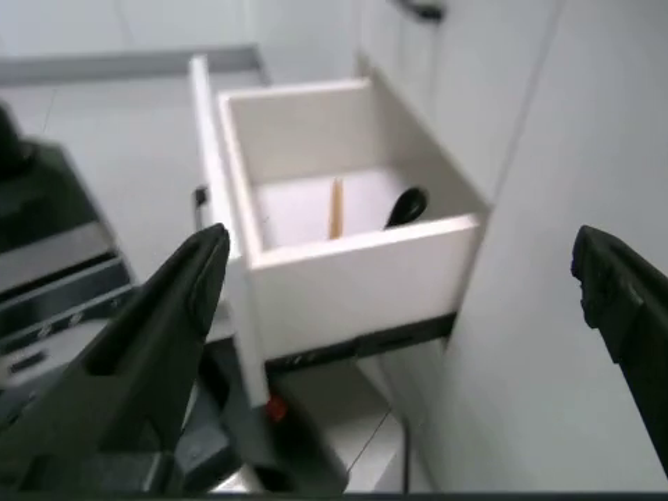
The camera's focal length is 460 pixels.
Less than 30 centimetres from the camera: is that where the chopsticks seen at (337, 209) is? no
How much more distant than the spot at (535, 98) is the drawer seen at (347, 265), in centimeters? 12.0
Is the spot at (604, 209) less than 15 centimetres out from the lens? no
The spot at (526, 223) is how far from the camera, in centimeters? 30.7
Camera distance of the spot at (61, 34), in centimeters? 157.0
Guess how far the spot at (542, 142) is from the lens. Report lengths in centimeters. 27.5
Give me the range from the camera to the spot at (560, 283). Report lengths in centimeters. 28.5
